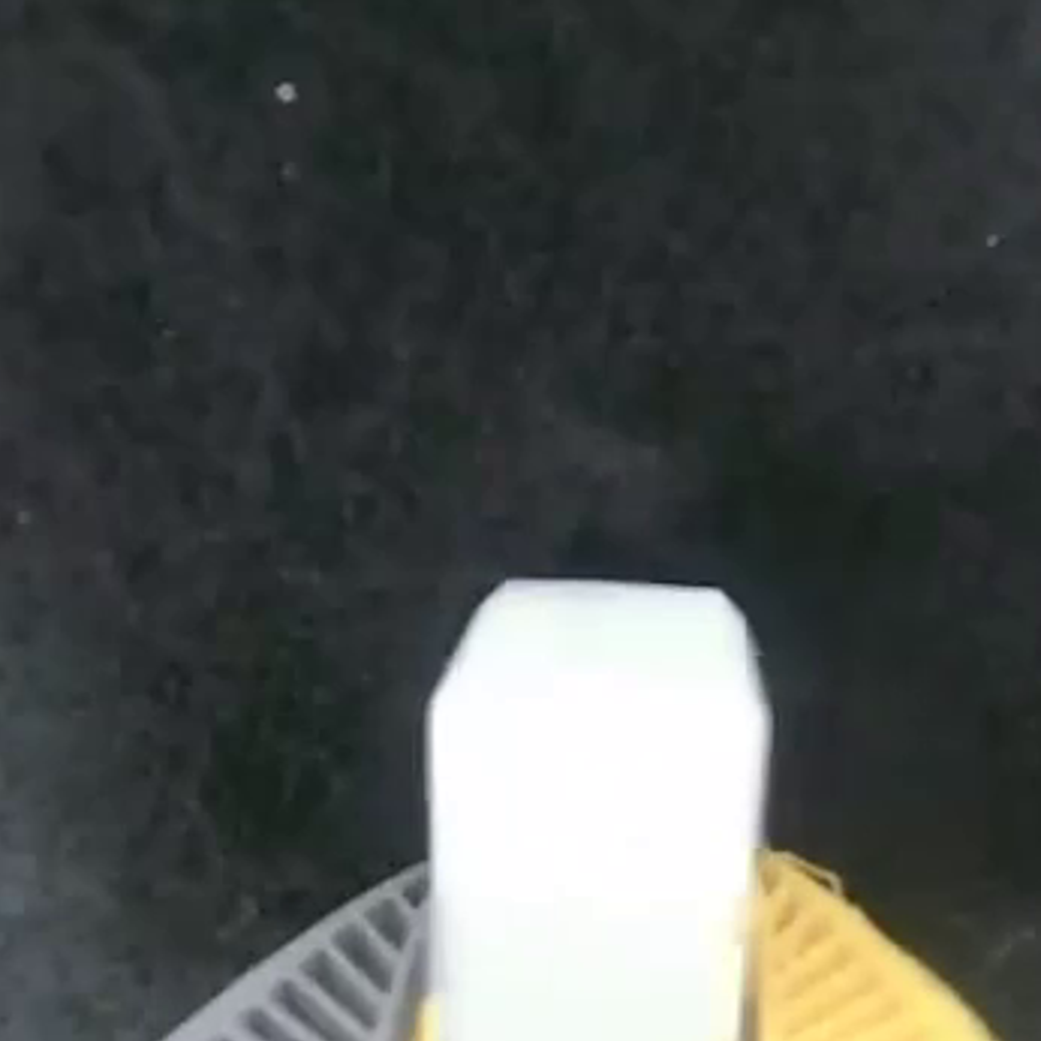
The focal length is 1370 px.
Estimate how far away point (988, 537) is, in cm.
10.7
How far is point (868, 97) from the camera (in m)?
0.096
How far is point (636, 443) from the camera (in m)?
0.106
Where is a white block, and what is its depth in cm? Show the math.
Position in the image: (597, 979)
Edge pixels: (428, 949), (744, 949)
Apparent size = 744 - 428 = 316 px
True size: about 2.4 cm
Distance = focal length * true size / apparent size = 1370 * 2.4 / 316 = 10.4 cm
